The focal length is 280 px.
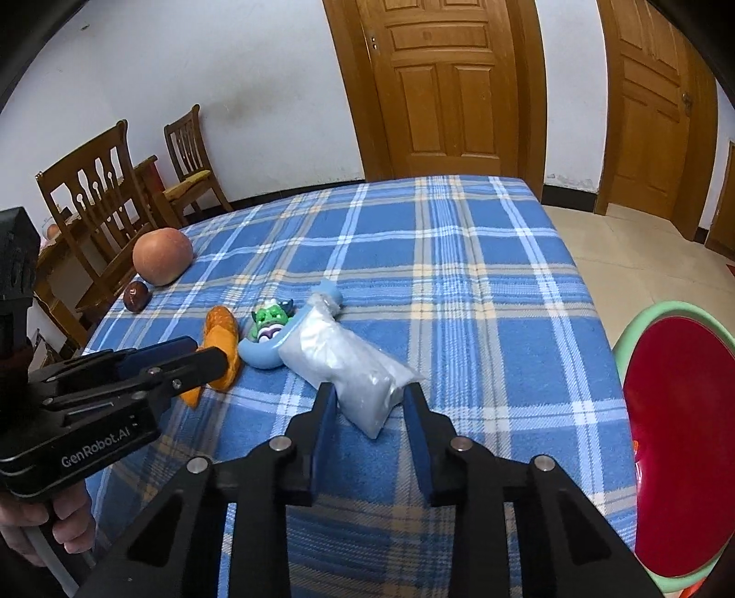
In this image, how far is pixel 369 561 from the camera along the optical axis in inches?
3.34

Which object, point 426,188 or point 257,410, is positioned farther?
point 426,188

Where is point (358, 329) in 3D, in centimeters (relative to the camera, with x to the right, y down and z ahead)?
(-0.6, 0.6, 16.9)

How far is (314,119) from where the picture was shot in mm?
1222

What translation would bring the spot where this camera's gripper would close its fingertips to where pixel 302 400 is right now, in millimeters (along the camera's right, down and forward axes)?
(-36, 7, 15)

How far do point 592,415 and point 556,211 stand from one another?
5.054 ft

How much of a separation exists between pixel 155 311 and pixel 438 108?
1630mm

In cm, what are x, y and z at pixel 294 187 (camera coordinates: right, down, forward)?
(-46.6, -83.0, 159.3)

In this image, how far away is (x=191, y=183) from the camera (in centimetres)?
132.1

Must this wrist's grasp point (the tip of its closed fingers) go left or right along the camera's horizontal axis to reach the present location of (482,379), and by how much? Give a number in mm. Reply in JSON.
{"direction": "right", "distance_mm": 56}

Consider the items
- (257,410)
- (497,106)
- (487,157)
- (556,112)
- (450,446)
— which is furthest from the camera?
(487,157)

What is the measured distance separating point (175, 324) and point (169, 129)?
204.0cm

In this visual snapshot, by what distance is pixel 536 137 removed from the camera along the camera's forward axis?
98.3 cm

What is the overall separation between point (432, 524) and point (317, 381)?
0.09 m

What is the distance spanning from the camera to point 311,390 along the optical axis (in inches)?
5.80

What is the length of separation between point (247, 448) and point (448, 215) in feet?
0.77

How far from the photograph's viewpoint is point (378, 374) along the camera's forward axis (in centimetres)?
12.2

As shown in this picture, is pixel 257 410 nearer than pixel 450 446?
No

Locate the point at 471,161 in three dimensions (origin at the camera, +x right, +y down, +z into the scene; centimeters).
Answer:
(60.2, -92.4, 138.1)

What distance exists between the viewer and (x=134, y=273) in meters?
0.76

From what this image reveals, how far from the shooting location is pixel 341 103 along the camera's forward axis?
112.7 cm

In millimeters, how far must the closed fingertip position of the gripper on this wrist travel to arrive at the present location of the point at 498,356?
70

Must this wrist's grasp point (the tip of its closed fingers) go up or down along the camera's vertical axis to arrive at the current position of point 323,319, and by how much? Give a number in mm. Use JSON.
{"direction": "up", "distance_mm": 36}

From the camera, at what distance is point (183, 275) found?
272 mm

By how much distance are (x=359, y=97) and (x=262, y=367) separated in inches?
58.70

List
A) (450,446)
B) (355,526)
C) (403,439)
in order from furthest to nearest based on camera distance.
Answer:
(403,439)
(355,526)
(450,446)

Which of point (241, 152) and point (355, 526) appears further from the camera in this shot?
point (241, 152)
